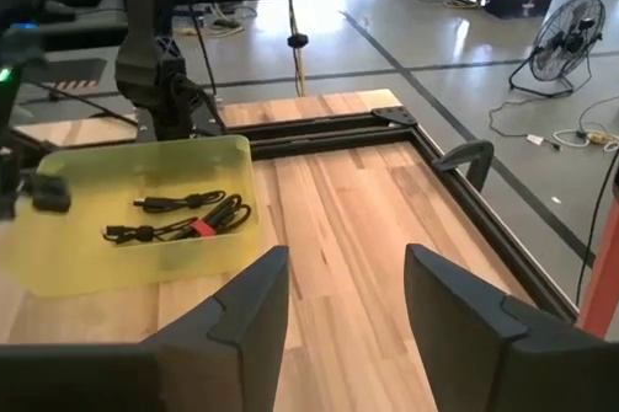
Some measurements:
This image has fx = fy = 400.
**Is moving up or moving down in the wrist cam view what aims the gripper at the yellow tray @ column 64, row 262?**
down

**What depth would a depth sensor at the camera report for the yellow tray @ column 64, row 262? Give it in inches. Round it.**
15

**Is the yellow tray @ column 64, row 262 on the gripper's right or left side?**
left

